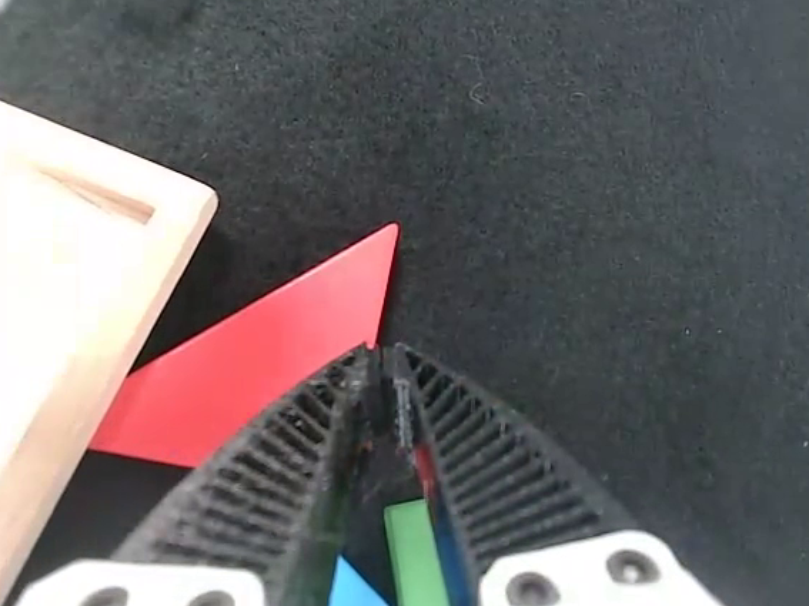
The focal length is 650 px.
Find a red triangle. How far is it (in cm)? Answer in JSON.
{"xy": [186, 401], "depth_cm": 14.6}
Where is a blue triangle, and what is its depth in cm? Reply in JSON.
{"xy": [353, 599], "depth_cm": 13.8}
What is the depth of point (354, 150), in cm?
17.8
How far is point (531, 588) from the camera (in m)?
0.076
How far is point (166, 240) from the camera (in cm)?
15.0
